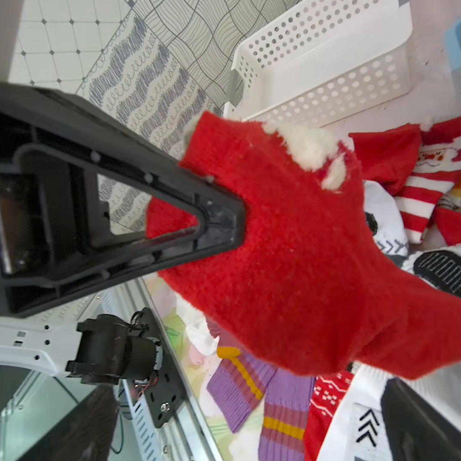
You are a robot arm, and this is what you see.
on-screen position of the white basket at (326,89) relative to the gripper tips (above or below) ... above
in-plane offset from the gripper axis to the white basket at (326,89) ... right 0.111 meters and up 0.081 meters
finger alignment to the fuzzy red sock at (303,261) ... right 0.019 meters and up 0.039 meters
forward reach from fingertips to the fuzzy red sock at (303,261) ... 0.018 meters
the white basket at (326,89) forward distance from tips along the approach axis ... 0.382 meters
